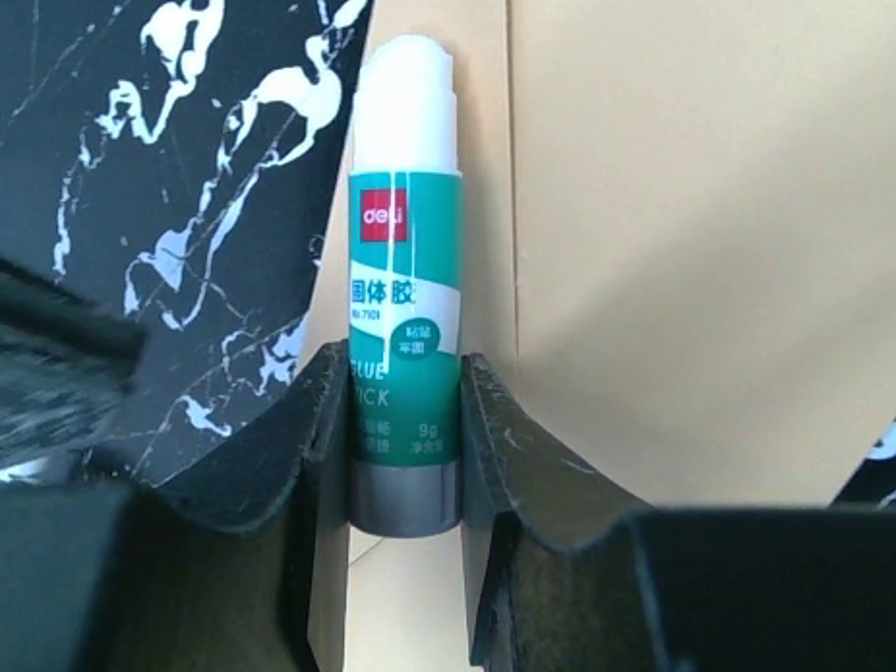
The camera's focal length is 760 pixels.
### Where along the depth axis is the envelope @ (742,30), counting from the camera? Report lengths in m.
The camera is 0.108 meters from the envelope @ (742,30).

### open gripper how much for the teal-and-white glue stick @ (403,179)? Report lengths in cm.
Somewhere near 1.8 centimeters.

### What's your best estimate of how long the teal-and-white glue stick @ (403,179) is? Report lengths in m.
It's 0.082 meters long.

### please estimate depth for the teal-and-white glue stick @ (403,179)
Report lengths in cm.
Depth: 12.1 centimeters.

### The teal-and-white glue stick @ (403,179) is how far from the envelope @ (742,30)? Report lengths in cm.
They're about 5.4 centimeters apart.

